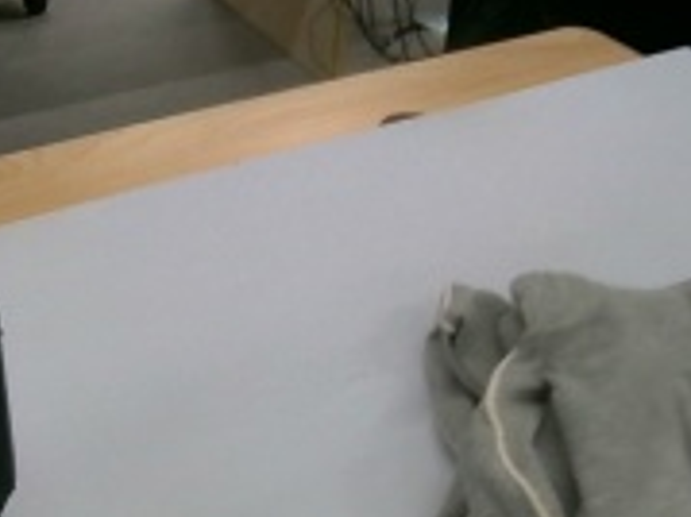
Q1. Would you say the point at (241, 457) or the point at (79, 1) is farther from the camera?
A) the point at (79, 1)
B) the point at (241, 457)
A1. A

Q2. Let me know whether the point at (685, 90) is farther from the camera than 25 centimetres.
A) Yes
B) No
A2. A

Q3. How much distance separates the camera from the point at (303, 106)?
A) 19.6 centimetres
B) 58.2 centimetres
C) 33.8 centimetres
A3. B

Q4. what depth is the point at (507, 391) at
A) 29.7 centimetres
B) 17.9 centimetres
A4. A

